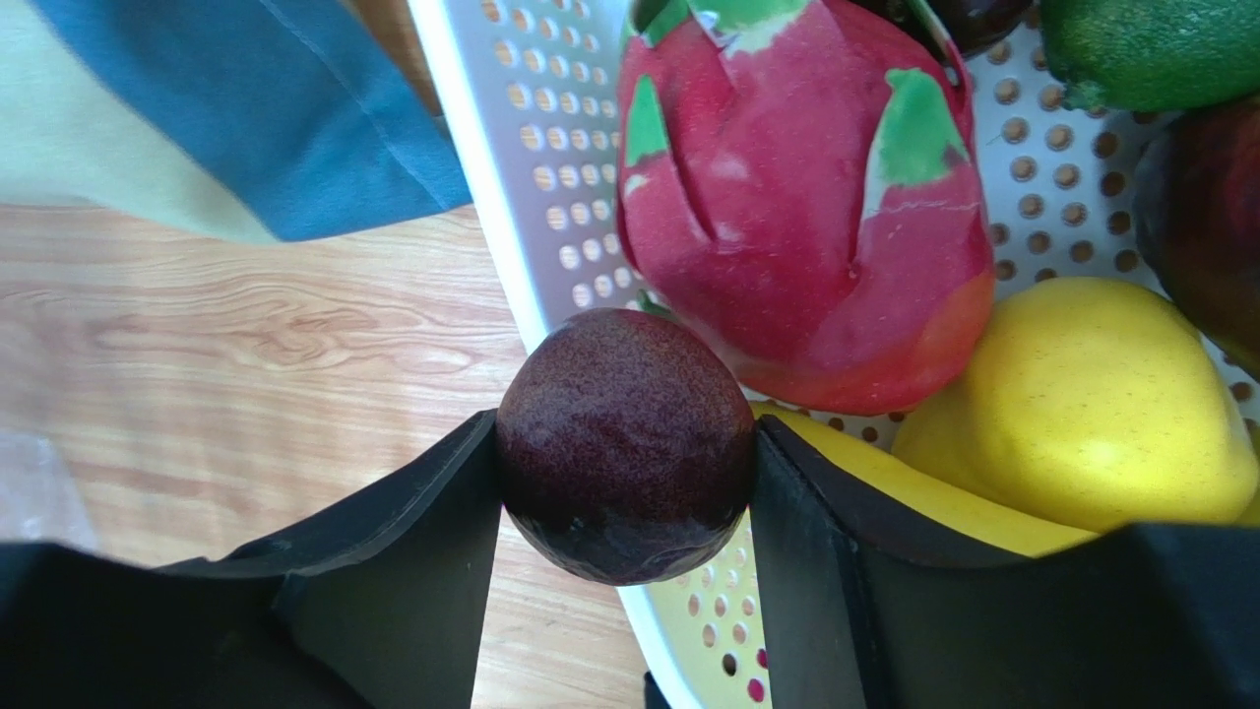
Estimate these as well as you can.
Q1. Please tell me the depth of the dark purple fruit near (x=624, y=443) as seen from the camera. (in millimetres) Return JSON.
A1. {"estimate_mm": 115}

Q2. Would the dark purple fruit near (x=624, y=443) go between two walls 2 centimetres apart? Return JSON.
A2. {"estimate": false}

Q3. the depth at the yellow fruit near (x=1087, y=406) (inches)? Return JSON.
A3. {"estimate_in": 5.6}

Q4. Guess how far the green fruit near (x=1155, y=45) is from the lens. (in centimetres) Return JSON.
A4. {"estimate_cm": 13.4}

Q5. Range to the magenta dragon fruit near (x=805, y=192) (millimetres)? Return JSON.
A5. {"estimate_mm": 131}

